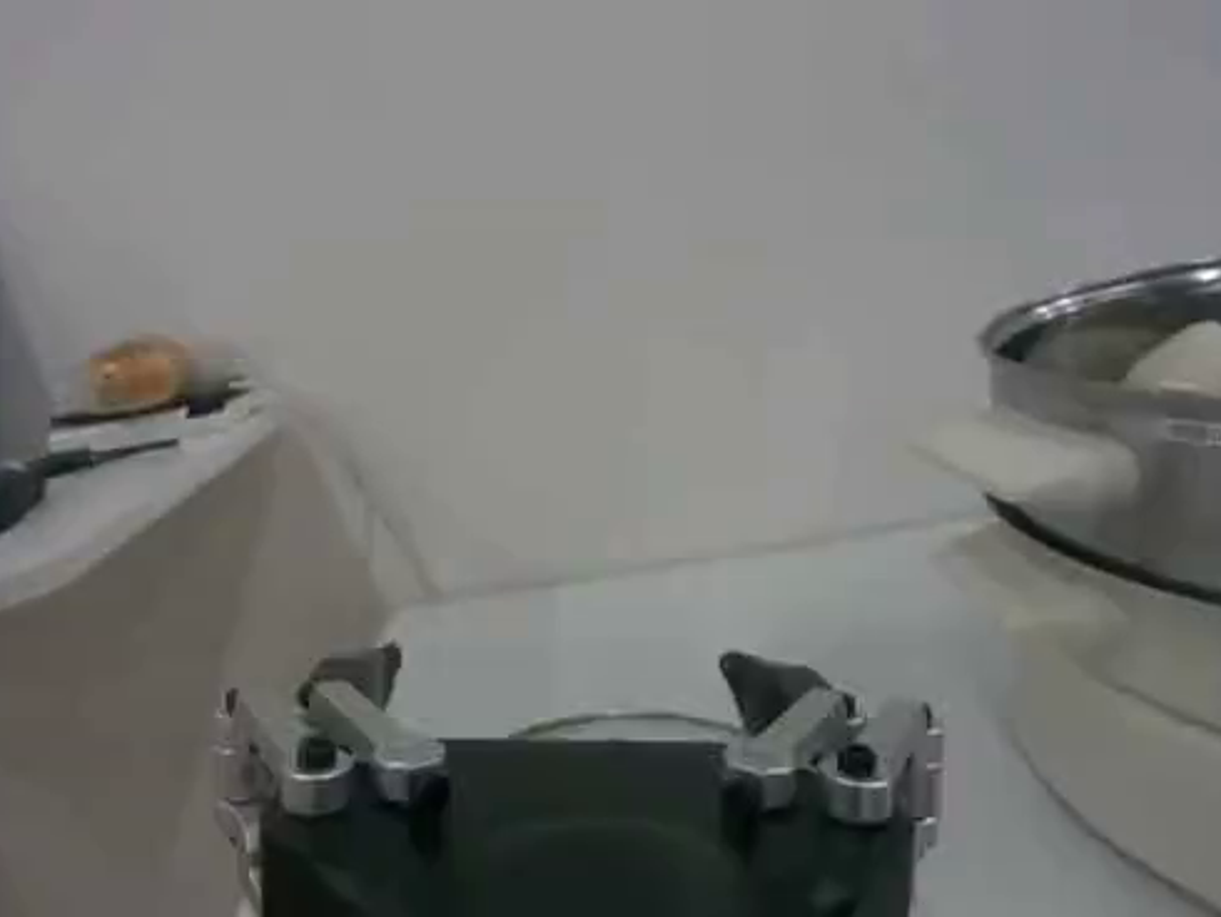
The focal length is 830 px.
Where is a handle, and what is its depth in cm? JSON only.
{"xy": [1045, 467], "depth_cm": 30.5}
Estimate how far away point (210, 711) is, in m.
0.845
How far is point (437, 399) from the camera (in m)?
0.735
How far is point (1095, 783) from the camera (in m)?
0.364
